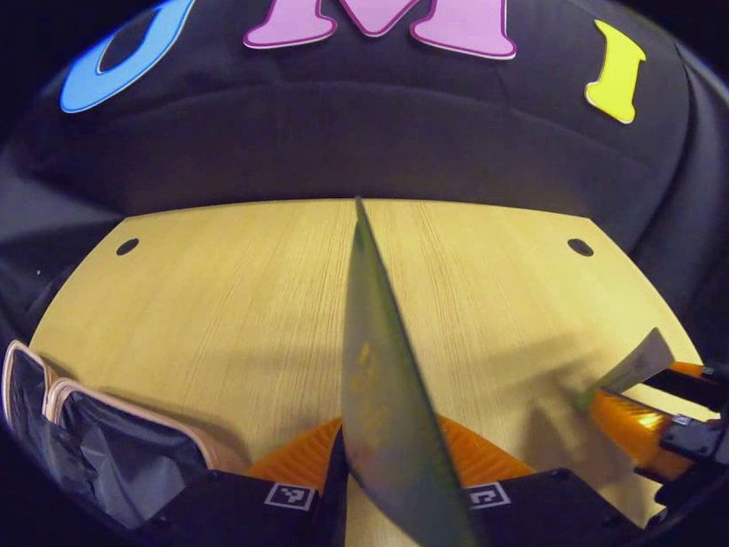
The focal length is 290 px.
depth at the surface at column 506, row 323: 28.8 cm.
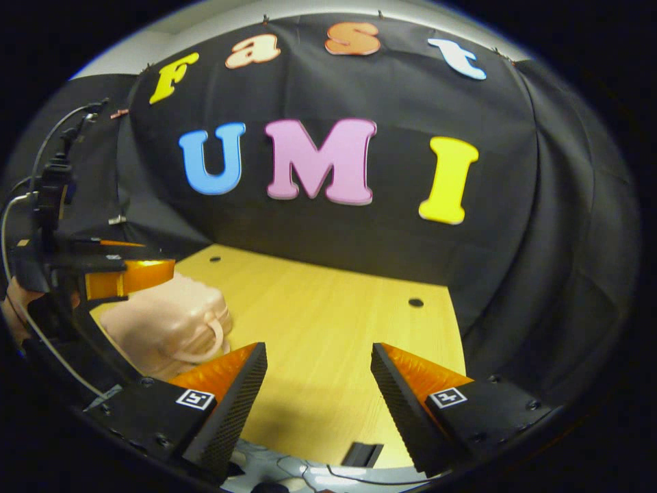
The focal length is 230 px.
depth at the surface at column 406, row 370: 9.8 cm.
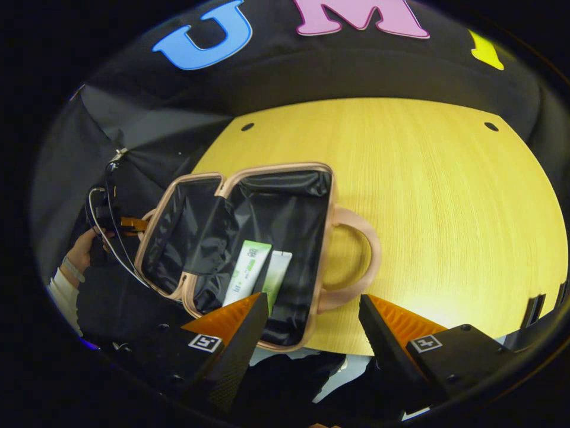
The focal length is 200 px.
depth at the surface at column 250, row 145: 56.2 cm.
